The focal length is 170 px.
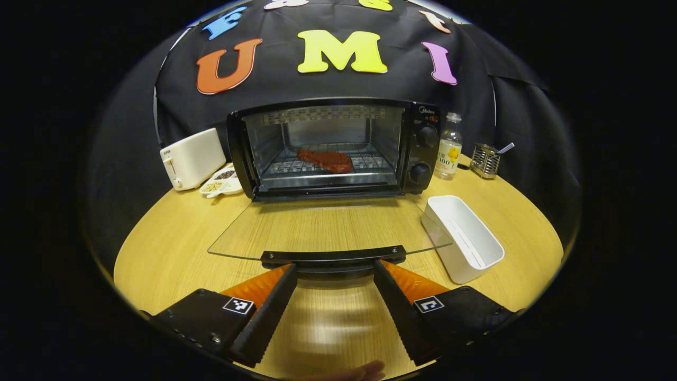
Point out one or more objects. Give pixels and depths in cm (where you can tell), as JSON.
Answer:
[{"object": "white toaster", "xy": [191, 157]}, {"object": "metal mesh holder", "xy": [485, 160]}, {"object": "clear bottle", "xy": [449, 146]}, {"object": "white rectangular plastic tub", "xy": [462, 238], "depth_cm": 19.6}, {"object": "round light-wood table", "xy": [158, 248]}, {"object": "black electric oven", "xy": [332, 148]}]

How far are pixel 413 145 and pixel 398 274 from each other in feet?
0.675

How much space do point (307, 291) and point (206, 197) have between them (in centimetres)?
36.2

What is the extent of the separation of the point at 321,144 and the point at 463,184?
1.302ft

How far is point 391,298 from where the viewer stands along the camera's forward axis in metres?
0.090

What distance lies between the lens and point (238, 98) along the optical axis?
0.431m

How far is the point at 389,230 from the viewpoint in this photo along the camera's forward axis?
9.34 inches

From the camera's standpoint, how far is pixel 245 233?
0.775 feet

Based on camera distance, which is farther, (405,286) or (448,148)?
(448,148)

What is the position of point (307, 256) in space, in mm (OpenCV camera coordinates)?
(-27, 67, 148)

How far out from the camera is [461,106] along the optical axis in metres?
0.497

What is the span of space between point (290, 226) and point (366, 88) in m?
0.543

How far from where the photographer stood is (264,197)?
0.284 meters

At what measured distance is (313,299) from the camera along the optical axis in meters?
0.149

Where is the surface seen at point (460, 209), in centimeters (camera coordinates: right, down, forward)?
(19.4, 2.9, 21.1)

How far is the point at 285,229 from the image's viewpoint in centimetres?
24.7

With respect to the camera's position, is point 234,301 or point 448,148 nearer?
point 234,301

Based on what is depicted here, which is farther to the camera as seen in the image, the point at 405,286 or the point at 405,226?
the point at 405,226
